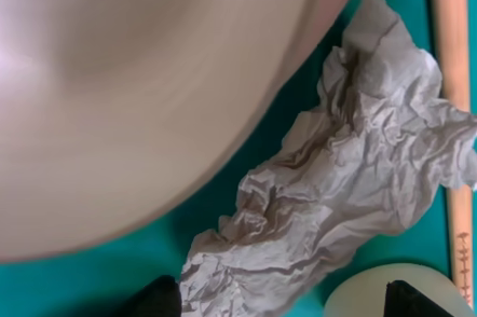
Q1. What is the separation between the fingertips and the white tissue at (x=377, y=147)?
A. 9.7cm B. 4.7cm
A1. B. 4.7cm

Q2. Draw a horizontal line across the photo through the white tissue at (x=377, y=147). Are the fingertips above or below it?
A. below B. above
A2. A. below

